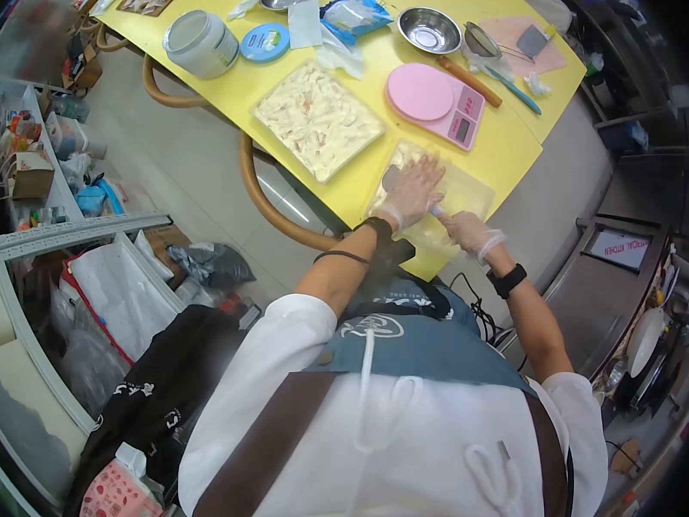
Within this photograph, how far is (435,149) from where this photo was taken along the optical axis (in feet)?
1.56

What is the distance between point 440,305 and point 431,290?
3.9cm

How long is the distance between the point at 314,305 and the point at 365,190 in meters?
0.33

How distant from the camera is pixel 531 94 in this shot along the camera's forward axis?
0.46m

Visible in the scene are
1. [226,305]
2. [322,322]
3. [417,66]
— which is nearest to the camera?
[322,322]

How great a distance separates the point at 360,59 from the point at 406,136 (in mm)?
208

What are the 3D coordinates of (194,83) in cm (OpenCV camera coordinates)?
(-36.2, -44.0, 47.1)

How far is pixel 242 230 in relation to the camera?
1.37 meters

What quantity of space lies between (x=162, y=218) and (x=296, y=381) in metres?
1.53

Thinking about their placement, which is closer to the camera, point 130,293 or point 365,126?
point 365,126

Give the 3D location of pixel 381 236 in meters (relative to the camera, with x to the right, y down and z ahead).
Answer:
(0.061, -0.036, 0.427)

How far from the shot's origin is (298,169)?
509mm

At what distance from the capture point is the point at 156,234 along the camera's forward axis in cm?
113.6

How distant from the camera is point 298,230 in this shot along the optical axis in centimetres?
58.3

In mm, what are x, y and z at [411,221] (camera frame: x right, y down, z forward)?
(121, -66, 465)

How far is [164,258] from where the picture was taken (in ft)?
3.54

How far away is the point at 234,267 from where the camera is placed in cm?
126.7

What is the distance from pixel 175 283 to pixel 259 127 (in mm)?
927

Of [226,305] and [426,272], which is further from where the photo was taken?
[226,305]

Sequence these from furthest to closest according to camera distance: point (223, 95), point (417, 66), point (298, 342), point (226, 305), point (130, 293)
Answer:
point (226, 305) > point (130, 293) > point (223, 95) > point (417, 66) > point (298, 342)

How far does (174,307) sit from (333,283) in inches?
35.41

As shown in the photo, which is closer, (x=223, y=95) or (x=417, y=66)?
(x=417, y=66)

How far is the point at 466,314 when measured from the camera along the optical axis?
41.2cm
